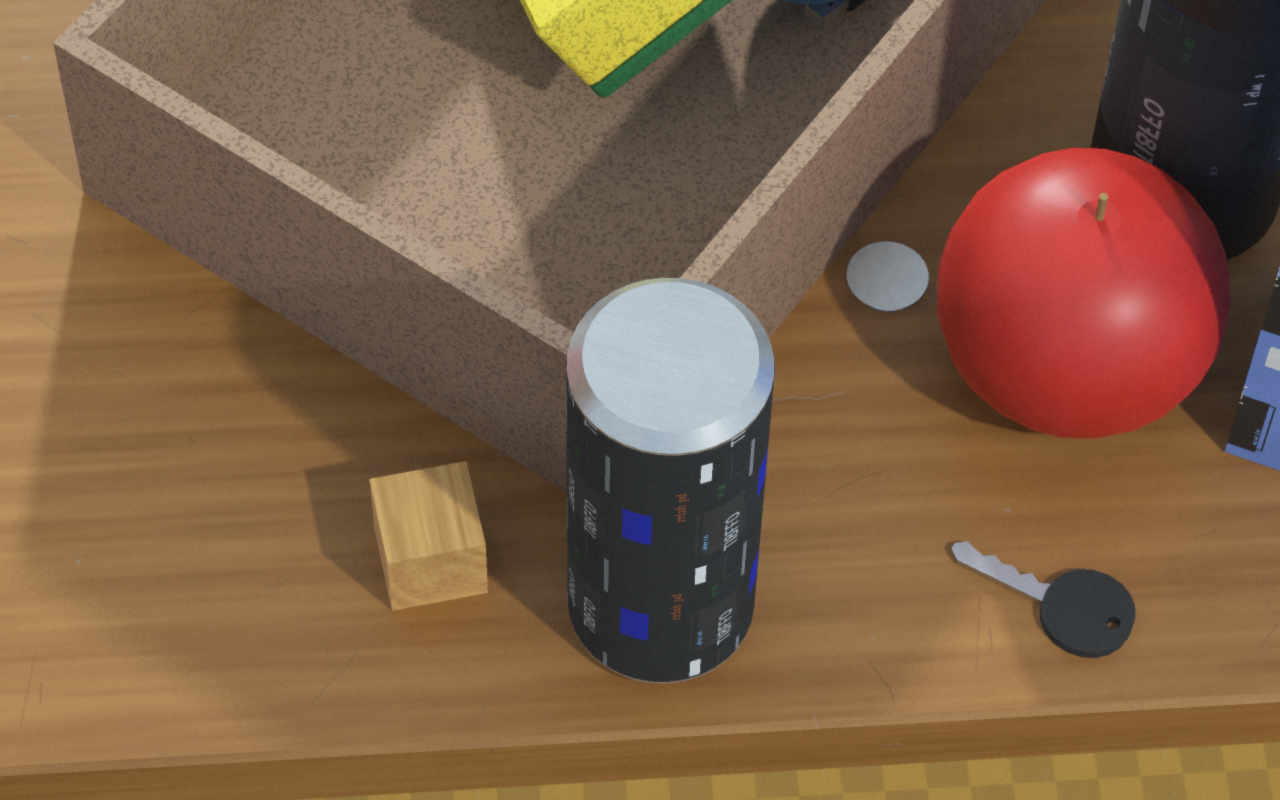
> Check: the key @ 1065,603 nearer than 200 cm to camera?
yes
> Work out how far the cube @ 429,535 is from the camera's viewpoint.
~100.6 cm
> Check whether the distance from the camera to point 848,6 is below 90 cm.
no
